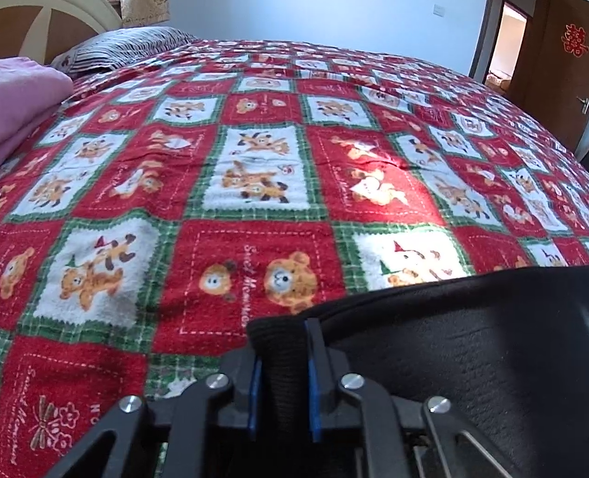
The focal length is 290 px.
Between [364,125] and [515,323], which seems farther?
[364,125]

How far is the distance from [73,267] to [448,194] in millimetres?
299

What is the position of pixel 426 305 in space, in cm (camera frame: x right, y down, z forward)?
(6.6, 3.2, 12.8)

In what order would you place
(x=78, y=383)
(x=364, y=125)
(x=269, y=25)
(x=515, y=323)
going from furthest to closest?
(x=269, y=25) > (x=364, y=125) > (x=515, y=323) > (x=78, y=383)

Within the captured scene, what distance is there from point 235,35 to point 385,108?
6.082 ft

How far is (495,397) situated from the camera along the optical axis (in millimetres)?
95

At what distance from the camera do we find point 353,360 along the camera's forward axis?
10.7 centimetres

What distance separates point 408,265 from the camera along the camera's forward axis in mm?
160

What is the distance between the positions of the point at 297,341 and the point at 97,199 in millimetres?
182

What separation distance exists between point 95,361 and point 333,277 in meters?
0.128

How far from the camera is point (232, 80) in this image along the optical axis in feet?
1.333

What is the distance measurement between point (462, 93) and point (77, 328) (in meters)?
0.983

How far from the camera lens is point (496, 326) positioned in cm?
12.5

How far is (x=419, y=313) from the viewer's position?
0.126m

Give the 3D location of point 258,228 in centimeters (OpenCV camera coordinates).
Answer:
(-2.2, -0.6, 17.2)

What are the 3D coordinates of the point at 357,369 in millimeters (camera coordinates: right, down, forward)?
(26, 52, 104)

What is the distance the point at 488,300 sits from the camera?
0.454 ft

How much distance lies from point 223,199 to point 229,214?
17 mm

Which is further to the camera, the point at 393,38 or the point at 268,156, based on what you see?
the point at 393,38

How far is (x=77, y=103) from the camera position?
34.5 cm

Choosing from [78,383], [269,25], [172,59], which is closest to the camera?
[78,383]

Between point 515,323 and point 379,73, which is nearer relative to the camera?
point 515,323

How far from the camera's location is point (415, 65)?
0.972m
